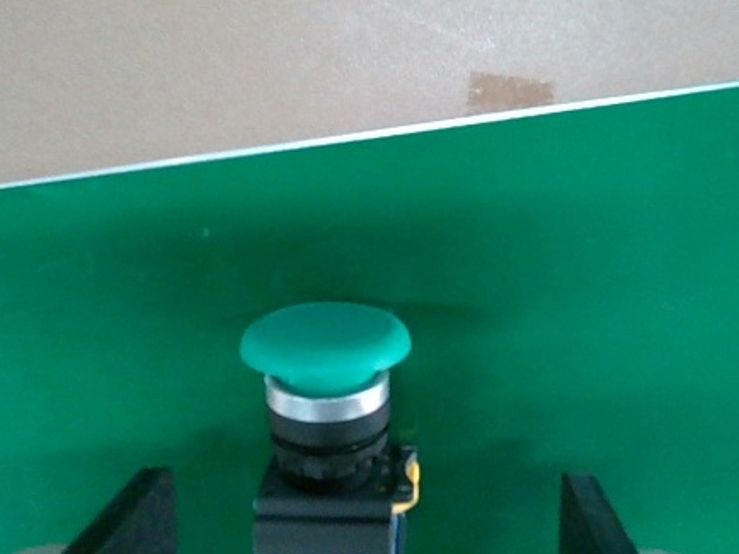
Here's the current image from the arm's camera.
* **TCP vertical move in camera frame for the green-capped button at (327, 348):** up
